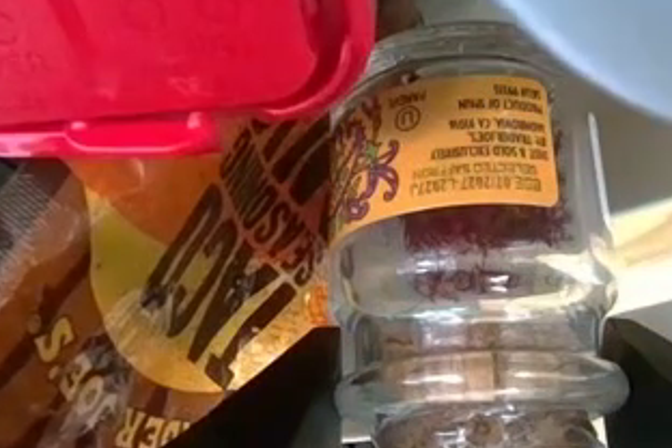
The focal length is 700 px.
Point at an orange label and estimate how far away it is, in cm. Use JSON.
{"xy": [446, 138], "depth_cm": 9.1}
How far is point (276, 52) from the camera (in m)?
0.059
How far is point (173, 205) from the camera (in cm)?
8.6
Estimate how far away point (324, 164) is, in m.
0.108
